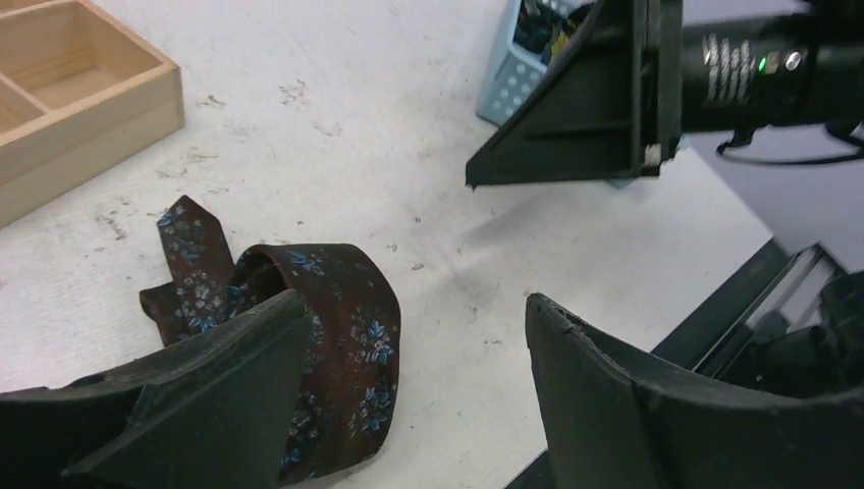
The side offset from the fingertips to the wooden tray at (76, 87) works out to 0.239 m left.
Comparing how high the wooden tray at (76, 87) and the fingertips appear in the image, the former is higher.
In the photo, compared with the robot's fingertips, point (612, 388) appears lower.
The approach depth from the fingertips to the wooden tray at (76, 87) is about 0.191 m.
